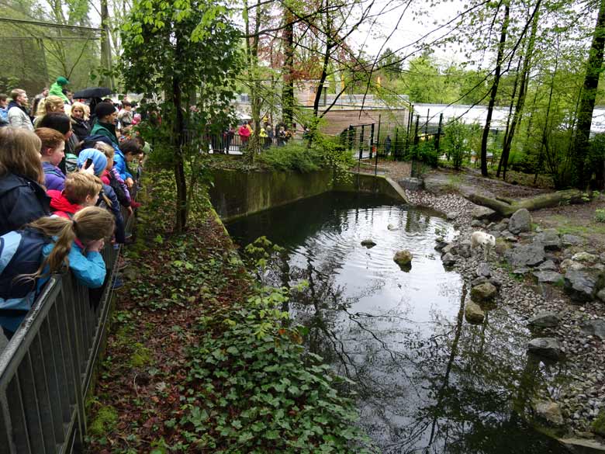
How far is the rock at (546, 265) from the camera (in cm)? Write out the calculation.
Endpoints: (537, 266), (557, 266)
Real size ≈ 37.4 cm
Apparent size = 557 - 537 = 20 px
Focal length ≈ 440 px
Distance from the camera = focal length · real size / apparent size = 440 · 37.4 / 20 = 822.8 cm
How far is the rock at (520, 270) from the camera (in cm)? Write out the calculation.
Endpoints: (512, 270), (530, 270)
Real size ≈ 34.2 cm
Apparent size = 530 - 512 = 18 px
Distance from the camera = focal length · real size / apparent size = 440 · 34.2 / 18 = 836.0 cm
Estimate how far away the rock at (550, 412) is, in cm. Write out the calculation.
Endpoints: (533, 405), (563, 419)
Real size ≈ 35.9 cm
Apparent size = √((563 - 533)² + (419 - 405)²) = 33 px
Distance from the camera = focal length · real size / apparent size = 440 · 35.9 / 33 = 478.7 cm
